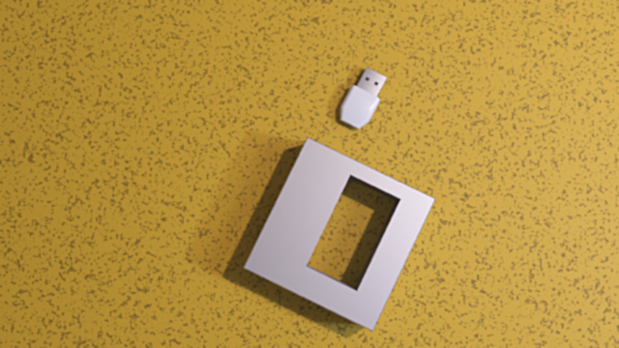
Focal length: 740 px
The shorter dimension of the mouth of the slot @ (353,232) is 2.8 cm.
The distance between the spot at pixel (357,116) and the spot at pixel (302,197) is 5.5 cm.
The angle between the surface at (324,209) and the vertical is 90°.
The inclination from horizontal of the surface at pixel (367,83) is 1°.
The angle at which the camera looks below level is 85°.
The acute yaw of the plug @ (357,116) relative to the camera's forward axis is 28°.
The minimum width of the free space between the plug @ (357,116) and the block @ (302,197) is 1.8 cm.
